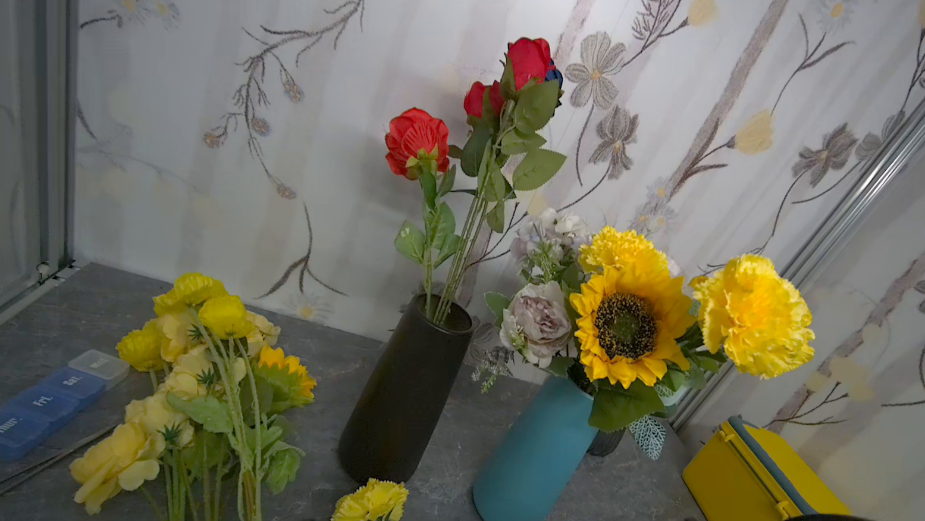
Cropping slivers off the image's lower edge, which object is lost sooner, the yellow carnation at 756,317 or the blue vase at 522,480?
the blue vase
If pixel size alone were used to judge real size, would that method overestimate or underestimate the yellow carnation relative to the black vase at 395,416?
overestimate
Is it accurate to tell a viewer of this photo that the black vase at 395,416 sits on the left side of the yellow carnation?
yes
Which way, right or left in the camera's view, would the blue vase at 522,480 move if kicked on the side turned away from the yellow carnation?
right
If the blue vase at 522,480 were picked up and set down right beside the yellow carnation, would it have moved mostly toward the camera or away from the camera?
toward the camera
